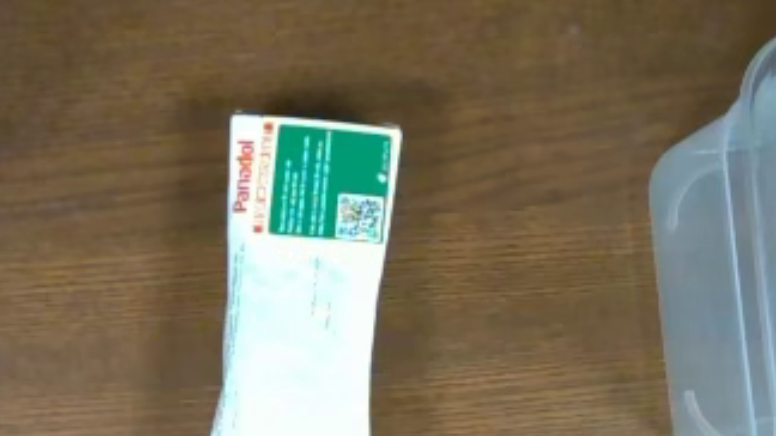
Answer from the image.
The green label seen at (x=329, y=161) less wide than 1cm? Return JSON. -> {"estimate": false}
